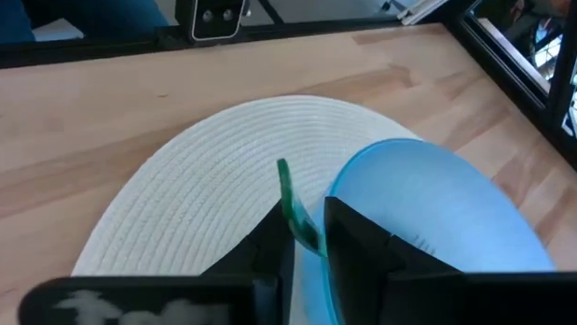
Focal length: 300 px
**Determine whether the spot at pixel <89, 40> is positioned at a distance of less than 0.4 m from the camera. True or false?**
True

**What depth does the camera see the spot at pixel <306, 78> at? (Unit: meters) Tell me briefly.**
In this image, the depth of the spot at pixel <306, 78> is roughly 0.293 m.

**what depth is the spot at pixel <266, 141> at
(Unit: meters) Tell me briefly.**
The spot at pixel <266, 141> appears at a camera distance of 0.234 m.

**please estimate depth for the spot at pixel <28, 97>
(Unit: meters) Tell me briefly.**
From the lens, the spot at pixel <28, 97> is about 0.182 m away.

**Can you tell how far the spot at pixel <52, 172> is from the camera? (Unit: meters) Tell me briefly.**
Seen from the camera, the spot at pixel <52, 172> lies at a depth of 0.167 m.

